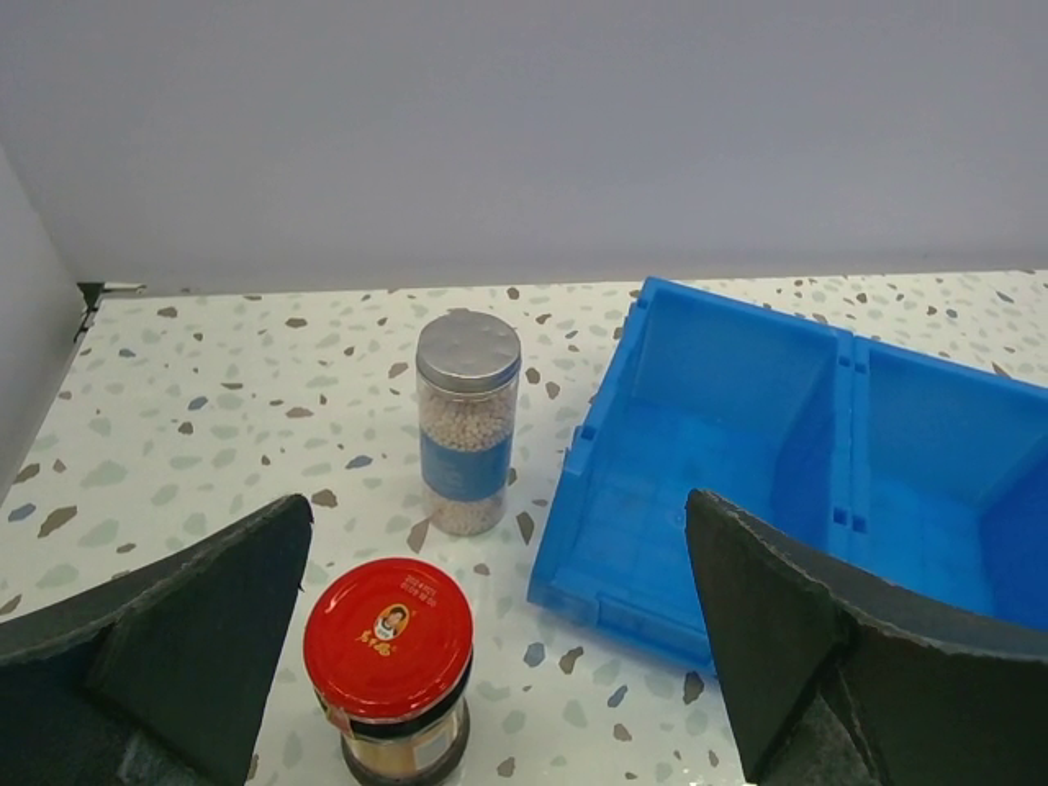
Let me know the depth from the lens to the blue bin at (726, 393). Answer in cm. 50.7 centimeters.
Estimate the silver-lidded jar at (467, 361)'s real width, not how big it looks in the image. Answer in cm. 5.4 centimeters.
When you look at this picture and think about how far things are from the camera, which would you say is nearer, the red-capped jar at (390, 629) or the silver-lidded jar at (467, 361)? The red-capped jar.
